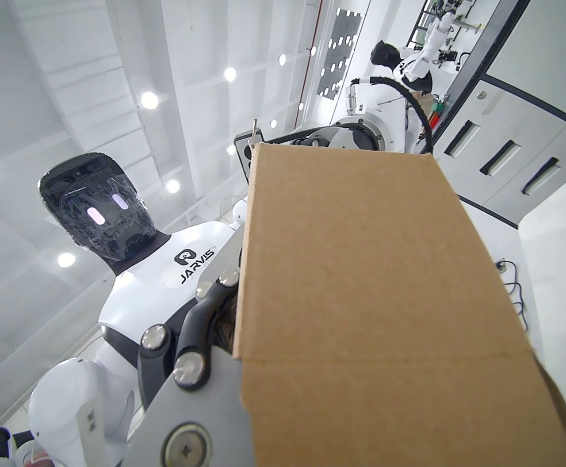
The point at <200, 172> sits 4.9 m from the camera.
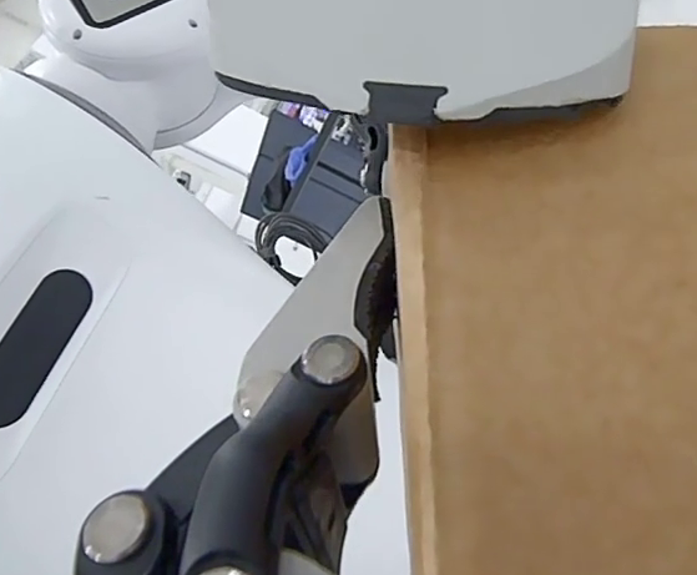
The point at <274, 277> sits 0.4 m from the camera.
